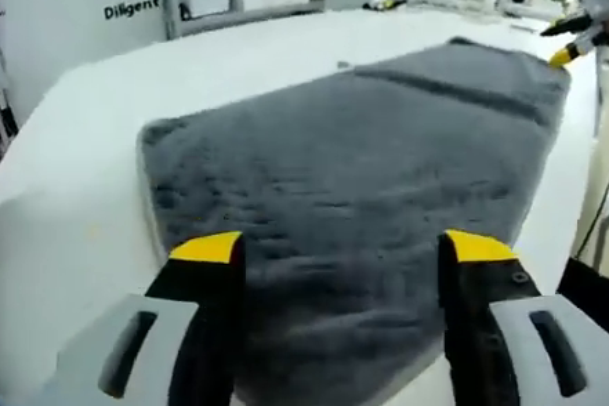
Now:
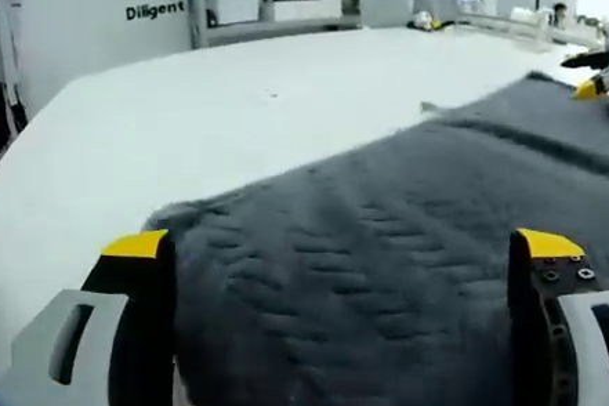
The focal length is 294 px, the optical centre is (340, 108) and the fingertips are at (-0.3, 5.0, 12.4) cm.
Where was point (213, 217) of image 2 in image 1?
[180, 126]
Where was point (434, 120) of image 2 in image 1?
[345, 72]
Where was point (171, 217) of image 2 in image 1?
[155, 127]
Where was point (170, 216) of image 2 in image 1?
[154, 126]
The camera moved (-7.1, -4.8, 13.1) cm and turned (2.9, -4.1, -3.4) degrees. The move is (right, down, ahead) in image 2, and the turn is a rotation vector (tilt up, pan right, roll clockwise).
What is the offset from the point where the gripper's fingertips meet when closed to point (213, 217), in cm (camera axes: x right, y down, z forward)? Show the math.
In image 1: (180, 126)
Lens distortion: too large to triangulate
Depth by eye ~ 17.8 cm
Right of the camera ~ -8.8 cm
Down from the camera ~ 7.5 cm
Offset = (right, down, depth) - fingertips = (-8.8, 7.5, 17.8) - (-0.3, 5.0, 12.4) = (-8.5, 2.5, 5.4) cm
Between the fingers? no
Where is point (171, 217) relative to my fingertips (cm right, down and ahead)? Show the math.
In image 1: (155, 127)
Lens distortion: too large to triangulate
Depth by eye ~ 16.4 cm
Right of the camera ~ -11.4 cm
Down from the camera ~ 7.4 cm
Offset = (right, down, depth) - fingertips = (-11.4, 7.4, 16.4) - (-0.3, 5.0, 12.4) = (-11.1, 2.4, 4.0) cm
Between the fingers? no
